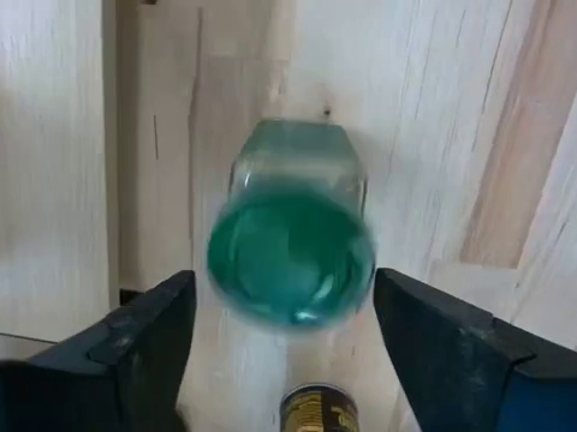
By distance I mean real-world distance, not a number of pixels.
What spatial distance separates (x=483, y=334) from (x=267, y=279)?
51 millimetres

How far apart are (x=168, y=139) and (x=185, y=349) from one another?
14.3 cm

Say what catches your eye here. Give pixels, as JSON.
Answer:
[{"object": "small green-lidded glass spice jar", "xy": [290, 246]}]

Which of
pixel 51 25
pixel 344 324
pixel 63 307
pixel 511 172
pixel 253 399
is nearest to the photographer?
pixel 51 25

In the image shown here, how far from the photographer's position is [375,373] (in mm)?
244

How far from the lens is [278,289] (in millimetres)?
103

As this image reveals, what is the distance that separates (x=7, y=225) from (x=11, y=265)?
21 mm

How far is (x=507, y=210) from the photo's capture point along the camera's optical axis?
0.207 m

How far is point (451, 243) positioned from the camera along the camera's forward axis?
0.214 metres

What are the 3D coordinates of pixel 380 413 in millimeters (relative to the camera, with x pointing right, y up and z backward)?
(58, -127, -254)

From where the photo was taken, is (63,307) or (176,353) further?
(63,307)

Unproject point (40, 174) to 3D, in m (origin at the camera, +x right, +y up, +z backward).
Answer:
(-0.108, 0.018, -0.159)

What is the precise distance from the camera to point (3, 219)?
16.6 cm

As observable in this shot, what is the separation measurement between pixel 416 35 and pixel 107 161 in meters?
0.148

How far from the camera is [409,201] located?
207 millimetres

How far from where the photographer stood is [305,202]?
101mm

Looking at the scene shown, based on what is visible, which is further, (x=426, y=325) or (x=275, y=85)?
(x=275, y=85)

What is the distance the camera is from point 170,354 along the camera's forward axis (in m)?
0.073
